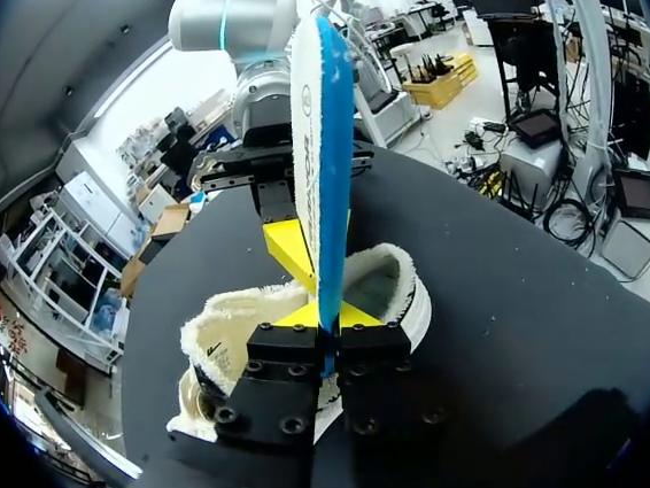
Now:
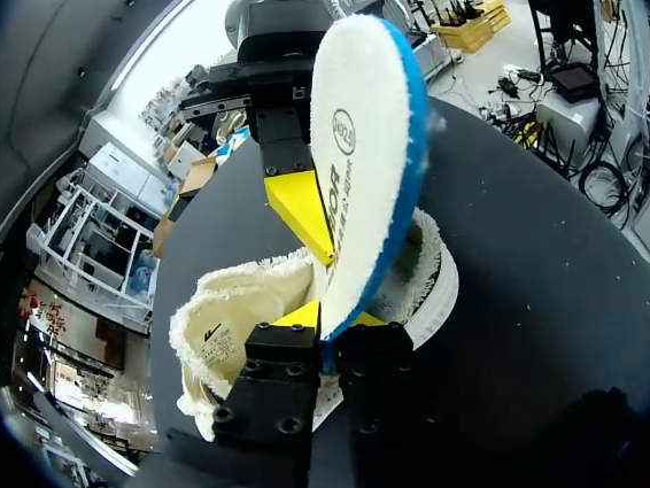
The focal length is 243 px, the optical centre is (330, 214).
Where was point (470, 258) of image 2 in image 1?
[438, 285]
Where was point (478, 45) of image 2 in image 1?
[446, 100]
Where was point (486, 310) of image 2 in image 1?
[456, 324]
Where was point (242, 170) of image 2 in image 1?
[223, 217]
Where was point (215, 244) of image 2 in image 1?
[196, 284]
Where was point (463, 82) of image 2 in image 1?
[431, 138]
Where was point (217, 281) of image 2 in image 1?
[224, 302]
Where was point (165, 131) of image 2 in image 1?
[140, 170]
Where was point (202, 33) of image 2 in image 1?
[186, 75]
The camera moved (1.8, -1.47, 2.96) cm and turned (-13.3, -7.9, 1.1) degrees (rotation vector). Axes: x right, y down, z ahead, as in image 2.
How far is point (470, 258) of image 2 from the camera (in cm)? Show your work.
In image 1: (438, 285)
Lens distortion: too large to triangulate
Depth by eye ≈ 13.9 cm
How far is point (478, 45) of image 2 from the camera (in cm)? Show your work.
In image 1: (446, 100)
Lens distortion: too large to triangulate
Depth by eye ≈ 133.5 cm
